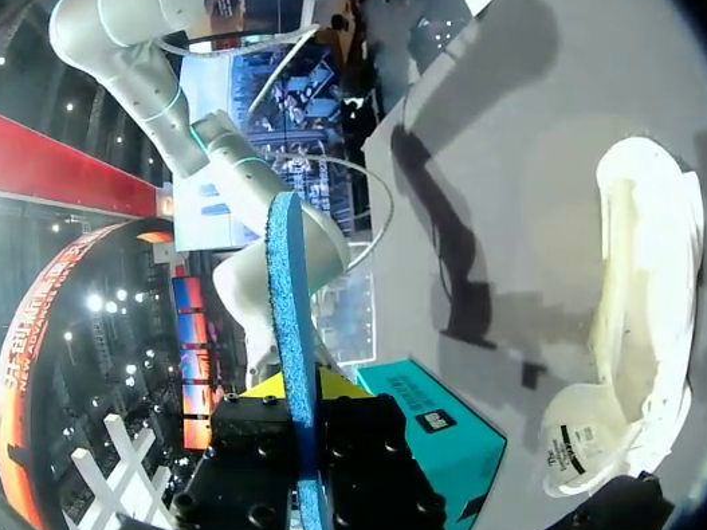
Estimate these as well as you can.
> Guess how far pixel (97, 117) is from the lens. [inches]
From the viewpoint of this photo, pixel (97, 117) is 134.6 in away.
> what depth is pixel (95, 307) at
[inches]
The z-distance from the camera to pixel (95, 307) is 139.8 in.
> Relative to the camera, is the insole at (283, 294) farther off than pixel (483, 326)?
no
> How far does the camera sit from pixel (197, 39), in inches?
The distance between the lens and pixel (197, 39) is 137.4 in.
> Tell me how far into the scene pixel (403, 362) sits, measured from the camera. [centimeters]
Relative to the camera, pixel (403, 362) sits at a depth of 64.0 cm.
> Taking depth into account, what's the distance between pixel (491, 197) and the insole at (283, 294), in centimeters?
In the real scene, pixel (491, 197) and the insole at (283, 294) are separated by 37.1 cm, point to point.
